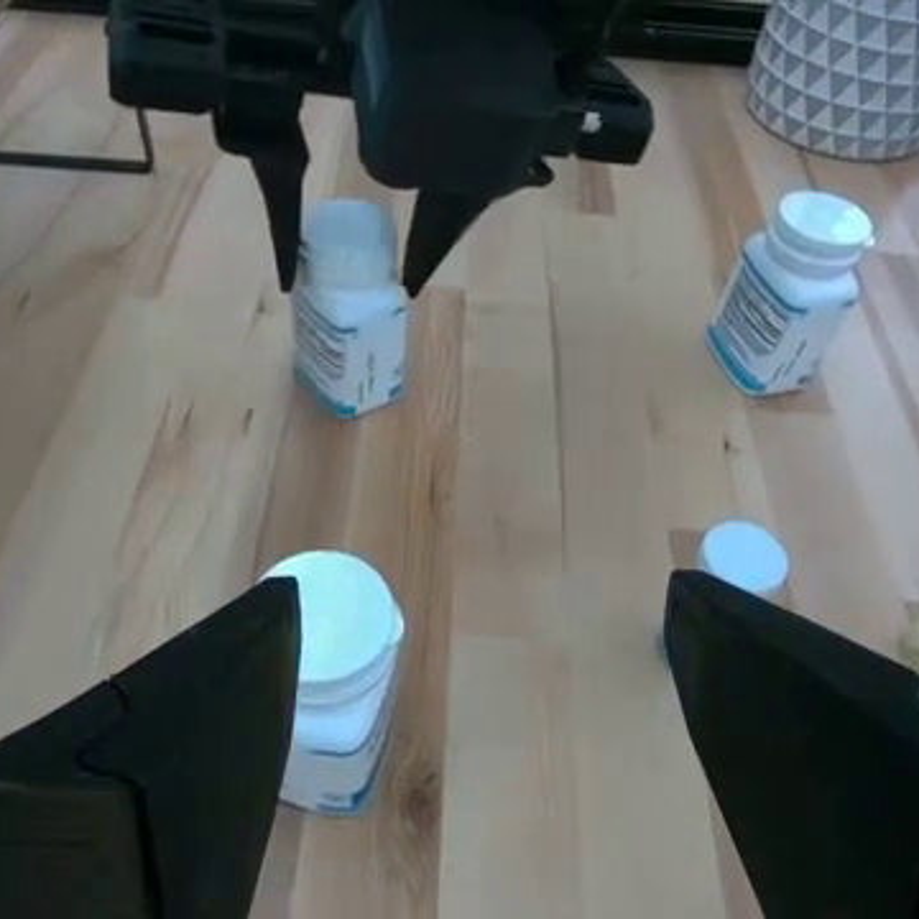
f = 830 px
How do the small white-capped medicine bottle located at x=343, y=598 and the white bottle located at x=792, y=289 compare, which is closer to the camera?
The small white-capped medicine bottle.
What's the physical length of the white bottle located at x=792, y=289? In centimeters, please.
About 9.3 centimeters.
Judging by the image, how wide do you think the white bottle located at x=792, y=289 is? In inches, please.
About 1.9 inches.
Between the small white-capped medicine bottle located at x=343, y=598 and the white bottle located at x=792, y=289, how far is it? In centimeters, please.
About 25.5 centimeters.
